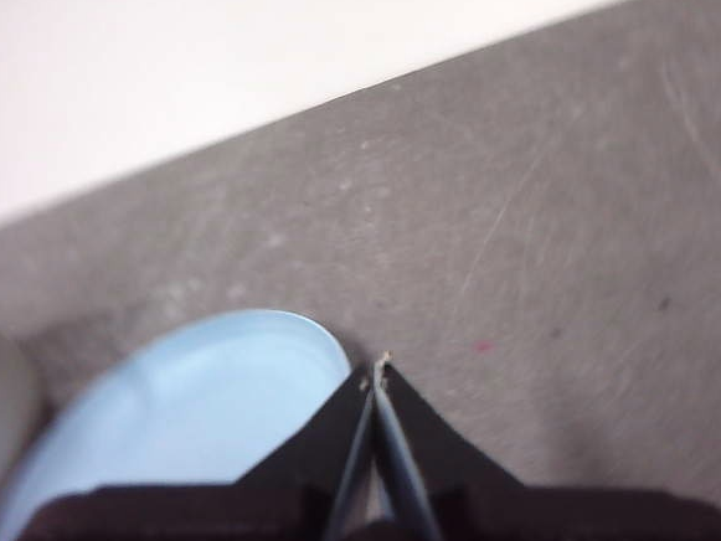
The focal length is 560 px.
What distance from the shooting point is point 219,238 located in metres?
0.526

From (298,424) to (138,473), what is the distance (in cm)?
9.6

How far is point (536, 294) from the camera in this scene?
311mm

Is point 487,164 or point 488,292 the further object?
point 487,164

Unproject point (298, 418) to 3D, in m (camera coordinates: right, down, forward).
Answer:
(-0.033, 0.079, 0.300)

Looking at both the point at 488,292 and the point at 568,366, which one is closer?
the point at 568,366

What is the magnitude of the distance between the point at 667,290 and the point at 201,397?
0.268m

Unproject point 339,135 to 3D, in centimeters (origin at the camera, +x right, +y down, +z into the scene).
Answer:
(-2.4, -15.1, 62.8)

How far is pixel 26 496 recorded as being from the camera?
0.308m

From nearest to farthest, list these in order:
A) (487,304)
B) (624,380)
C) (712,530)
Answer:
(712,530), (624,380), (487,304)

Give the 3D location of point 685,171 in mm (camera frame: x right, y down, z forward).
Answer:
(204, -62, 348)

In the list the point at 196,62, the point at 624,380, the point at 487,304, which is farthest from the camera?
the point at 196,62

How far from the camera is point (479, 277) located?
1.117ft

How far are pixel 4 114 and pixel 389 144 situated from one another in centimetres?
56.8

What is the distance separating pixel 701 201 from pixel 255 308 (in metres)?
0.296

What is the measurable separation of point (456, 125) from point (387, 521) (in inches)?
19.50

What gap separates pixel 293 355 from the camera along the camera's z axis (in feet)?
1.092

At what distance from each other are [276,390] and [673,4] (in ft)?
1.895

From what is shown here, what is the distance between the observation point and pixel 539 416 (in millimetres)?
250

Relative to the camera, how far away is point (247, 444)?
300 mm

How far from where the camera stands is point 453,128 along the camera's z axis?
1.739 ft

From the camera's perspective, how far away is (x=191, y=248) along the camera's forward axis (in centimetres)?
53.0

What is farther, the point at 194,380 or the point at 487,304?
the point at 194,380
